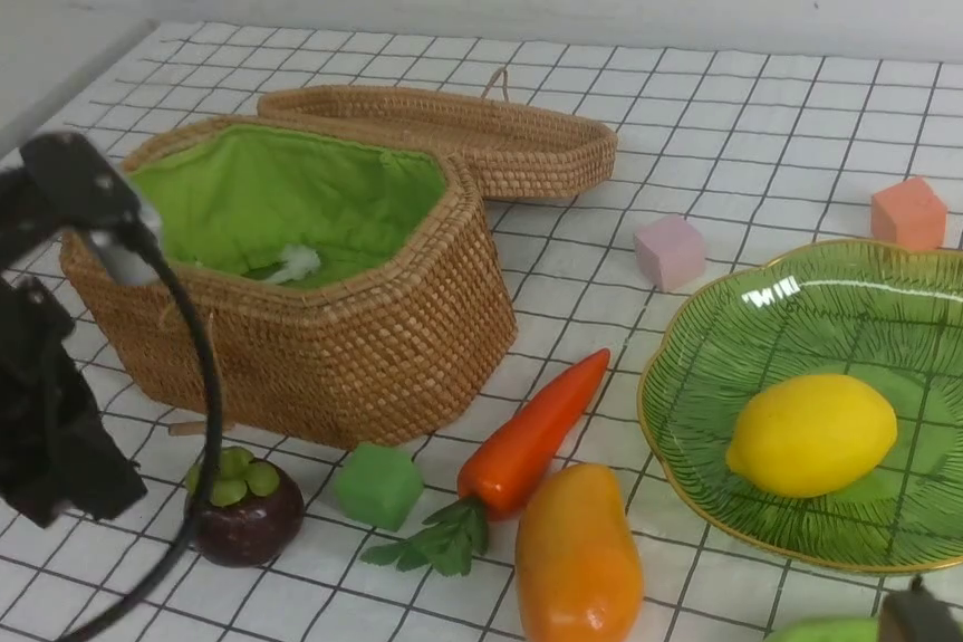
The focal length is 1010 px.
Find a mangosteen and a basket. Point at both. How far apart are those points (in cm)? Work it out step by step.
Mangosteen: pixel (250, 520), depth ≈ 56.7 cm
Basket: pixel (359, 358), depth ≈ 58.1 cm
Offset across the image ≈ 10.8 cm
Depth offset = 58.1 - 56.7 = 1.4 cm
Straight-line distance = √(offset across the image² + depth offset²) = √(10.8² + 1.4²) = 10.9 cm
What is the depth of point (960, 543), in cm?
52.6
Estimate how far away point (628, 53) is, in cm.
94.5
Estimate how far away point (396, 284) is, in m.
0.560
